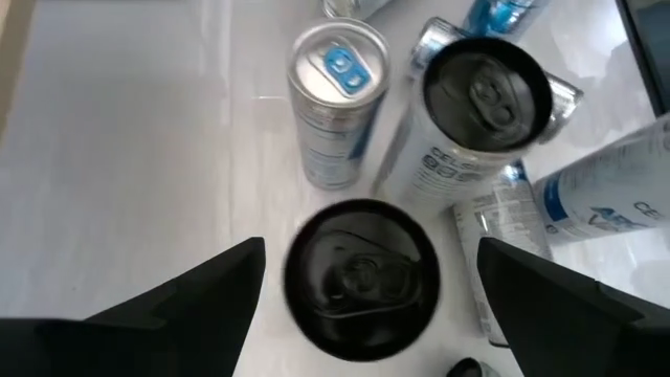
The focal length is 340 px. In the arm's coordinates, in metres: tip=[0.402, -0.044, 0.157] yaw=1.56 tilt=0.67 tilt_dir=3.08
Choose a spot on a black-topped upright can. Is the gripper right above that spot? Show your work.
Black-topped upright can: at (361, 273)
Where the gripper would land: (366, 255)
Offset right in the image ≈ -0.002 m
Offset up in the image ≈ -0.007 m
Image right, in the arm's axes = (cos(yaw), sin(yaw)) = (cos(1.56), sin(1.56)) = (0.011, 1.000)
Image up, in the arm's axes = (-sin(yaw), cos(yaw)) = (-1.000, 0.011)
Move = offset right × image right + offset up × image up = -0.002 × (0.011, 1.000) + (-0.007) × (-1.000, 0.011) = (0.007, -0.002) m
New position = tip + move = (0.402, -0.044) + (0.007, -0.002) = (0.409, -0.046) m
Distance to move = √(0.007² + (-0.002)²) = 0.007 m
Lined up (within 0.02 m)? 0.007 < 0.02, so yes
